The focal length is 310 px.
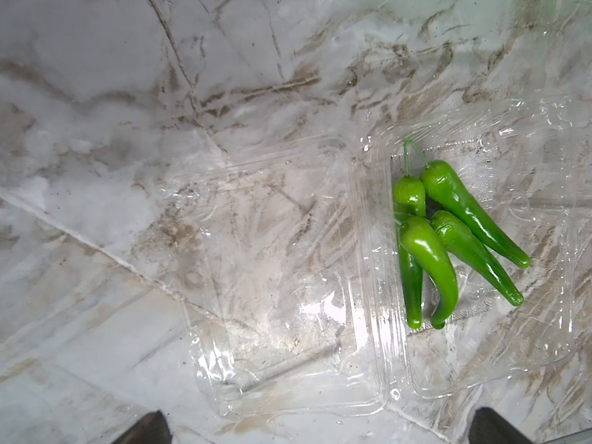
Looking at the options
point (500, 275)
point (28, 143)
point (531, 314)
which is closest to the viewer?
point (28, 143)

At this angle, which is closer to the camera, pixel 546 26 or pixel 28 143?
pixel 28 143

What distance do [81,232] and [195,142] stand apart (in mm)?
88

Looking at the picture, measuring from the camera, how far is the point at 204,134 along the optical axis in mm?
206

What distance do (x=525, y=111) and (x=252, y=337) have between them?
10.43 inches

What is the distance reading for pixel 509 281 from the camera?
22.0 cm

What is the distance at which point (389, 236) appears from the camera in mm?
229

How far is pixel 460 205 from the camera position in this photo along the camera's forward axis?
203mm

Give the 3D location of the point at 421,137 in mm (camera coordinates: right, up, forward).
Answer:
(93, 57, 224)

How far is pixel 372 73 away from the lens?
8.48 inches

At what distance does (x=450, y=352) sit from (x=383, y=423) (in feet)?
0.267

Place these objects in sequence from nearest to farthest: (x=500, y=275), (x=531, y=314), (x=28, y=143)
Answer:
(x=28, y=143) < (x=500, y=275) < (x=531, y=314)

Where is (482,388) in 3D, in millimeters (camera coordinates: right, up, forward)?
(172, -143, 257)

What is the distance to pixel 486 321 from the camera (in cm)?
25.0

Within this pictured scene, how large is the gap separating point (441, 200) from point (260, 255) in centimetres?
13.1

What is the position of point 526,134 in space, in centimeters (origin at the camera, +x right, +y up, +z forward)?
(18.3, 6.5, 23.5)

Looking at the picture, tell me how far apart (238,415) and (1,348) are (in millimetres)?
157

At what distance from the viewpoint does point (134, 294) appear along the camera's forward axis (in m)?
0.211

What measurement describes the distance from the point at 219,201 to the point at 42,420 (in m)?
0.183

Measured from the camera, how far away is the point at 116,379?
0.215m

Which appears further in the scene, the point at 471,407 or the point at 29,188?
the point at 471,407

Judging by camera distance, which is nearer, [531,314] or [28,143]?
[28,143]

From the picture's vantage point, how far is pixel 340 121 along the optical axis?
216 mm
